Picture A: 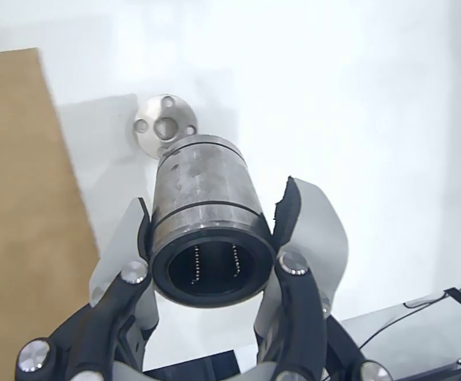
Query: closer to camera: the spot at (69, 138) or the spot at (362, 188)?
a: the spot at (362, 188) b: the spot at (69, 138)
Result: b
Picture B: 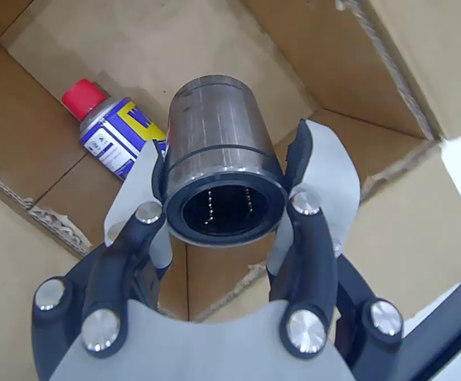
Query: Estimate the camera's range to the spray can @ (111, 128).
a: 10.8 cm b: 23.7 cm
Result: b
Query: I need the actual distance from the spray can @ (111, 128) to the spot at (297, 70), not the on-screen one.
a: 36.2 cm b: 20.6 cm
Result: b
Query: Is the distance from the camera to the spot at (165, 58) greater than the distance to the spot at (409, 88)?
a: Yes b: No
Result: a
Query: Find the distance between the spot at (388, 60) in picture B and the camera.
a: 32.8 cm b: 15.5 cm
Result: b
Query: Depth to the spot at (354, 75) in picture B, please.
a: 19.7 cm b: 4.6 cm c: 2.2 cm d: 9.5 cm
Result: a
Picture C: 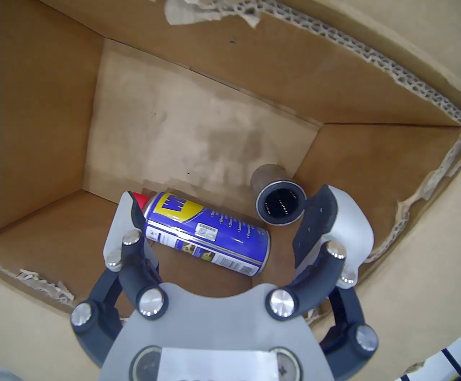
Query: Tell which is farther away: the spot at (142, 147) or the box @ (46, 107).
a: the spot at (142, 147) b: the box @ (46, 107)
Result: a
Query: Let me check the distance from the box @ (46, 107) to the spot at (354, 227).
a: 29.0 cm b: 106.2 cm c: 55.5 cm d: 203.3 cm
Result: a
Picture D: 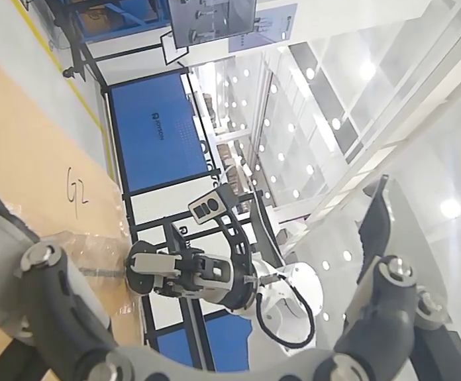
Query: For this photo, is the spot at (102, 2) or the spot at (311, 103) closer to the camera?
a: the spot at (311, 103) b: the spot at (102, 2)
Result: b
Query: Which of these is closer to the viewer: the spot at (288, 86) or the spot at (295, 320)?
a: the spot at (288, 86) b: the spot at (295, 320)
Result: b
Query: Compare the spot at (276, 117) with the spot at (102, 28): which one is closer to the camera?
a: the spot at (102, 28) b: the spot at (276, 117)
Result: a
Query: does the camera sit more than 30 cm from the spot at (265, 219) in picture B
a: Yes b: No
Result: b
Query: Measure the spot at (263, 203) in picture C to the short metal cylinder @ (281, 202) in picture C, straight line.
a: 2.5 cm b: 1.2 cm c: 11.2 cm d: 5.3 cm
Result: a
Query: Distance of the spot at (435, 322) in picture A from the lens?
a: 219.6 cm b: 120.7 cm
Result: b
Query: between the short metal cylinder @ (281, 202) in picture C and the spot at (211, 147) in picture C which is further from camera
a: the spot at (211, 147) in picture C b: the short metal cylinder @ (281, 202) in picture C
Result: a
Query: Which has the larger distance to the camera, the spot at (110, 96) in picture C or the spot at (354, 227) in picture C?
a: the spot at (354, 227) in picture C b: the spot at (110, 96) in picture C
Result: b
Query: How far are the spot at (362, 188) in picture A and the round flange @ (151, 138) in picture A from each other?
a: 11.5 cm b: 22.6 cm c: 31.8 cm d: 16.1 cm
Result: b
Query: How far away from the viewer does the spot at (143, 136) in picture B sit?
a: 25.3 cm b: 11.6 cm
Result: a
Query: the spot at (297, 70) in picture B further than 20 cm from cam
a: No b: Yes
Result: b
